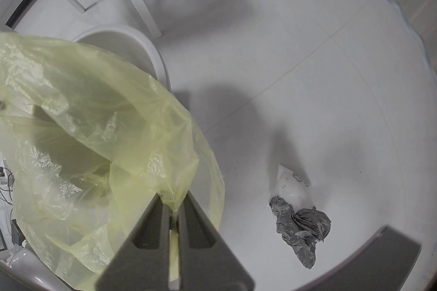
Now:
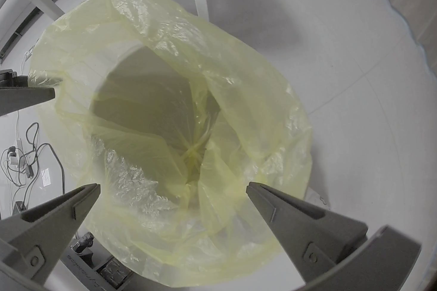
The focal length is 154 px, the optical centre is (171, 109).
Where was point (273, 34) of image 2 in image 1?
[224, 12]
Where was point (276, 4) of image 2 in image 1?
out of view
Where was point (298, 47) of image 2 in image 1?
[251, 20]
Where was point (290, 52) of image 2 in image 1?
[243, 26]
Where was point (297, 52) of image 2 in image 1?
[251, 25]
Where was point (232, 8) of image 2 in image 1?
out of view
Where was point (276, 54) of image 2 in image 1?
[227, 31]
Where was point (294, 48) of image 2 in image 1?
[247, 22]
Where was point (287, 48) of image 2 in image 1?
[239, 23]
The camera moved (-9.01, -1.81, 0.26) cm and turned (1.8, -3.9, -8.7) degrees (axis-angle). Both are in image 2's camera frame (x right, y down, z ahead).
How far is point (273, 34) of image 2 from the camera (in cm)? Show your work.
Same point in image 1: (224, 12)
Lens distortion: too large to triangulate
Depth by eye ≈ 39.5 cm
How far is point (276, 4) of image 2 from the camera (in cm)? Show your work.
Same point in image 1: out of view, so can't triangulate
Depth by eye ≈ 41.8 cm
